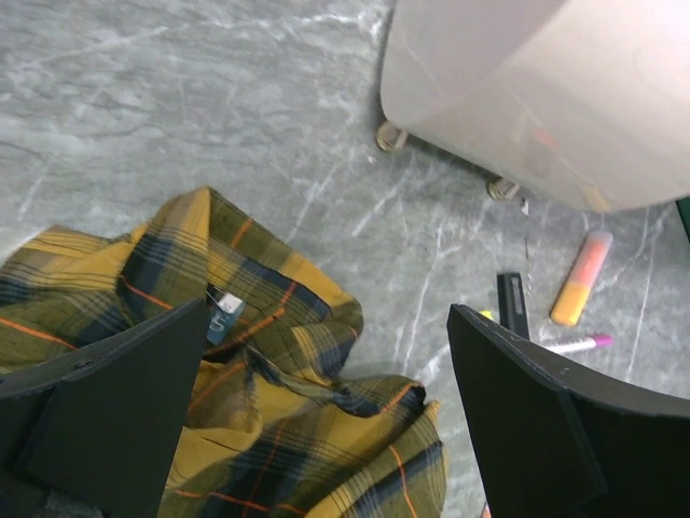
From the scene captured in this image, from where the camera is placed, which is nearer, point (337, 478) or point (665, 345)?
point (337, 478)

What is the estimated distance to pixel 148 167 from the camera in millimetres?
276

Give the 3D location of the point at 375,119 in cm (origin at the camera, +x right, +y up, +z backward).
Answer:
(2.7, 12.0, -35.5)

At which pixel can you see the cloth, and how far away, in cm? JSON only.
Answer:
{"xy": [248, 410], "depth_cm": 18.3}

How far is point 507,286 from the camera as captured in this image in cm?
38.8

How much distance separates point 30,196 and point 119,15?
133 millimetres

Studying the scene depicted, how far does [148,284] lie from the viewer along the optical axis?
22.8cm

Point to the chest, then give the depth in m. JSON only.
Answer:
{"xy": [518, 97], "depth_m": 0.210}

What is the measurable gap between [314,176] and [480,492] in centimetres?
30.6

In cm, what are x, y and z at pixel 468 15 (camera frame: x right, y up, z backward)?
(7.0, 13.8, -23.5)

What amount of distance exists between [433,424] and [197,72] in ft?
0.98

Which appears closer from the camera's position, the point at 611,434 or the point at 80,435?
the point at 611,434

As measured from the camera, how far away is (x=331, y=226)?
0.33 meters

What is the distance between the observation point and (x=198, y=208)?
262mm

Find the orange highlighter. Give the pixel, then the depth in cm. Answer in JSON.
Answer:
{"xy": [582, 278], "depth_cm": 42.4}

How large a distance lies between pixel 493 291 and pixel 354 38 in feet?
0.84

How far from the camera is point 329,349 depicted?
271 millimetres

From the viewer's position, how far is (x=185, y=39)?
0.29 metres

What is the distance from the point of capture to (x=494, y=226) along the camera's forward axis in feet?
1.32

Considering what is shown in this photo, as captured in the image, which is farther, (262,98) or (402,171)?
(402,171)
